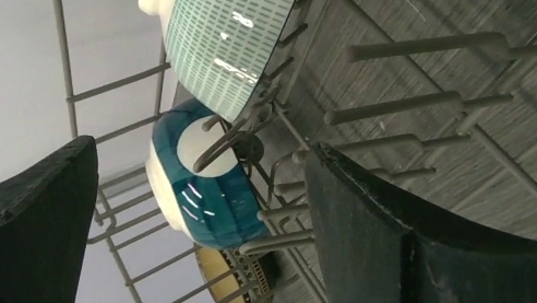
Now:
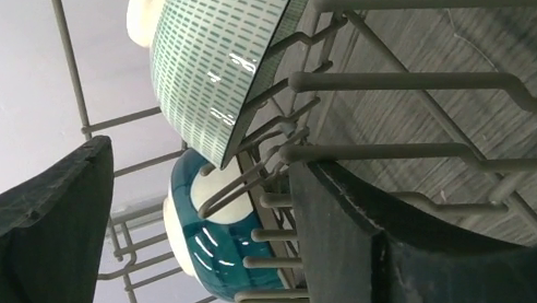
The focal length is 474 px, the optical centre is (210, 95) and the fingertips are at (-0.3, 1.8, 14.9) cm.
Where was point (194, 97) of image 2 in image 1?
[220, 56]
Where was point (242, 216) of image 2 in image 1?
[228, 168]
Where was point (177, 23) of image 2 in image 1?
out of view
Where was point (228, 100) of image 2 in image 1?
[255, 56]
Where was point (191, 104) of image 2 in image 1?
[217, 62]
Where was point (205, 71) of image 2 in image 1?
[233, 32]
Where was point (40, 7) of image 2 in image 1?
out of view
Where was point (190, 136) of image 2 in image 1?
[210, 91]
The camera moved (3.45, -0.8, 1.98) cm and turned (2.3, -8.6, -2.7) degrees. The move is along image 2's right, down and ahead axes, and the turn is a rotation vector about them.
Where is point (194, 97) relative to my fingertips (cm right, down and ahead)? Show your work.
In image 1: (220, 56)
Lens distortion: small
With the camera's turn undone = (220, 56) rotated by (-2.3, 8.6, 2.7) degrees = (293, 77)
Parallax in x = 293 - 194 = 99 px
Pixels from centre = 293 - 210 = 83 px
Depth = (focal length · move right - pixels from centre · move ahead) / parallax = (474 · 3.45 - 83 · 1.98) / 99 = (1635.3 - 164.34) / 99 = 1470.96 / 99 = 14.9 cm
Right of the camera = (x - centre x) · depth / focal length = (194 - 210) · 14.9 / 474 = -0.5 cm
Down from the camera = (y - centre y) · depth / focal length = (97 - 95) · 14.9 / 474 = 0.1 cm
From the fingertips = (right, down, depth) - fingertips = (-0.5, 0.1, 14.9) - (-0.3, 1.8, 14.9) = (-0.2, -1.7, 0.0) cm
Between the fingers? maybe
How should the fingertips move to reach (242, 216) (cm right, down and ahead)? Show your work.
In image 1: (228, 168)
Lens distortion: small
With the camera's turn undone = (228, 168) rotated by (-2.3, 8.6, 2.7) degrees = (297, 192)
Parallax in x = 297 - 242 = 55 px
Pixels from centre = 297 - 210 = 87 px
Depth = (focal length · move right - pixels from centre · move ahead) / parallax = (474 · 3.45 - 87 · 1.98) / 55 = (1635.3 - 172.26) / 55 = 1463.04 / 55 = 26.6 cm
Right of the camera = (x - centre x) · depth / focal length = (242 - 210) · 26.6 / 474 = 1.8 cm
Down from the camera = (y - centre y) · depth / focal length = (216 - 95) · 26.6 / 474 = 6.8 cm
From the fingertips = (right, down, depth) - fingertips = (1.8, 6.8, 26.6) - (-0.3, 1.8, 14.9) = (2.1, 5.0, 11.7) cm
Between the fingers? no
